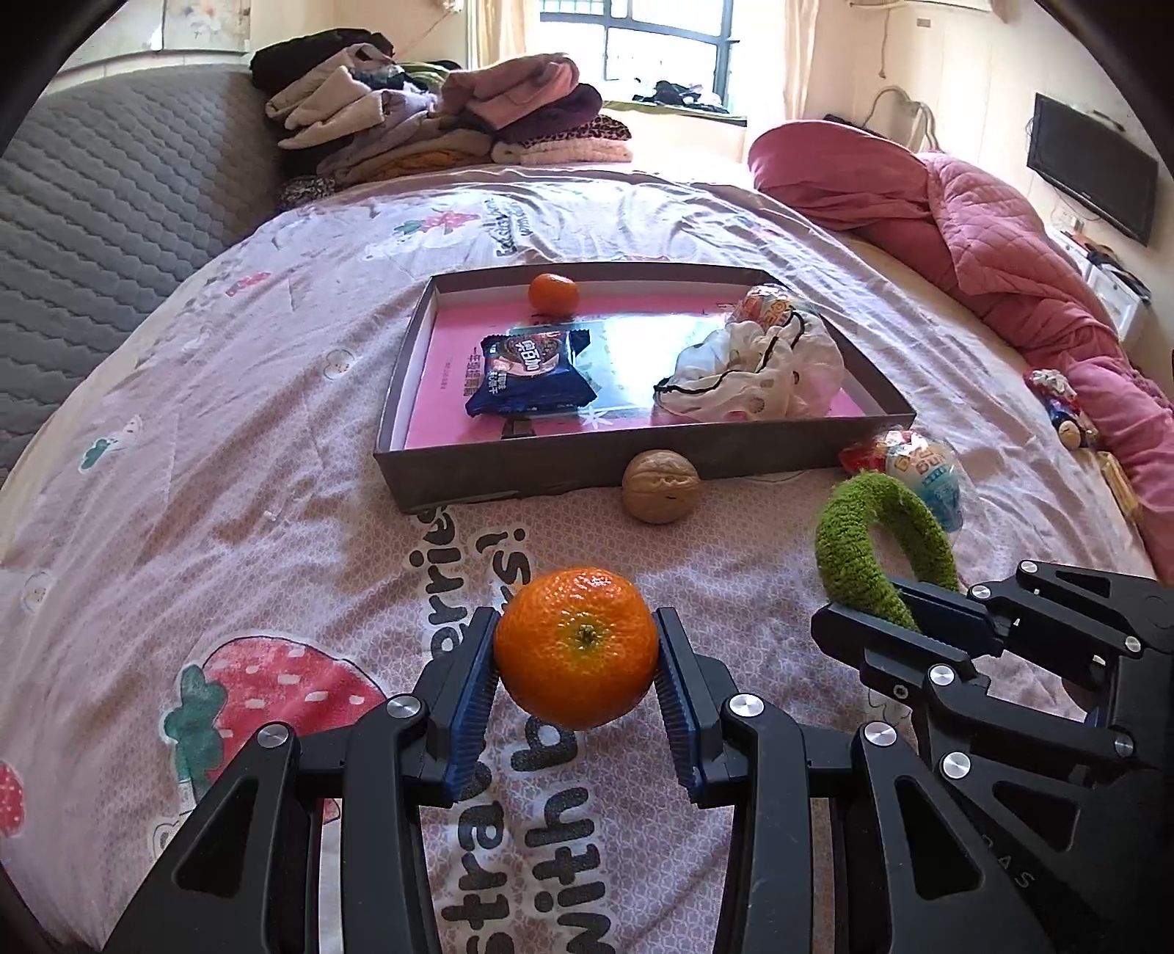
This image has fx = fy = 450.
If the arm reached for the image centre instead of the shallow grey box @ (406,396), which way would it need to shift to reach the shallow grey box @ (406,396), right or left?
left

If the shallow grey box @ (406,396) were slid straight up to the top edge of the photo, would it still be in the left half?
yes

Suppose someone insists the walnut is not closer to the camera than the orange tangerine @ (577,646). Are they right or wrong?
right

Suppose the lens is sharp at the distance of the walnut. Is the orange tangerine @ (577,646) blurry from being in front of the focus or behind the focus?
in front of the focus

